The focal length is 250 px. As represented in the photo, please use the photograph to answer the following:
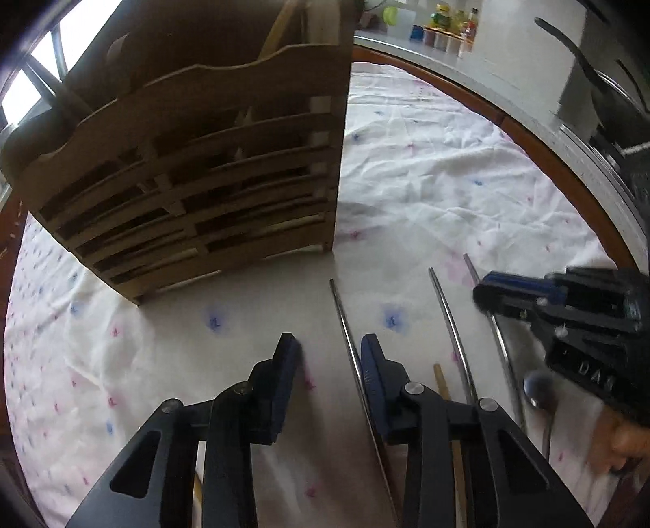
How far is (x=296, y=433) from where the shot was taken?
0.091 metres

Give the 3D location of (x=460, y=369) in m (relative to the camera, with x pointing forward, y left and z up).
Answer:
(0.105, -0.065, -0.045)

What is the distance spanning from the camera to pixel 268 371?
0.080 metres

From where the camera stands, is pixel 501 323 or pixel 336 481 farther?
pixel 501 323

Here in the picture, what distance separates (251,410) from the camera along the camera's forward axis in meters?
0.063

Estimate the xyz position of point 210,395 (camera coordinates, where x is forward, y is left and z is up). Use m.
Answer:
(0.096, 0.054, -0.054)

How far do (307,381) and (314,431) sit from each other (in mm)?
23

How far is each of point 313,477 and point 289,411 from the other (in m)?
0.033

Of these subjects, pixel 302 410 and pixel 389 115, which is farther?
pixel 389 115

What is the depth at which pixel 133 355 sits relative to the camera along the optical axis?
10.0cm

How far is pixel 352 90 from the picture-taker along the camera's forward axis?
0.846 ft

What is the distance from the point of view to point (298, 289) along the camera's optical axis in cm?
12.3

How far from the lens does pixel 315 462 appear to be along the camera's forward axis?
0.278 ft

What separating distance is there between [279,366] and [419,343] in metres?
0.067

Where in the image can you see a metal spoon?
[536, 390]

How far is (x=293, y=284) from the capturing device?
124mm

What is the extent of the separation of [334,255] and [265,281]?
0.128 ft

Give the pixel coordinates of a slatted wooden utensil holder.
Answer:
(195, 178)

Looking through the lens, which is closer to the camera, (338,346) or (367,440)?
(367,440)
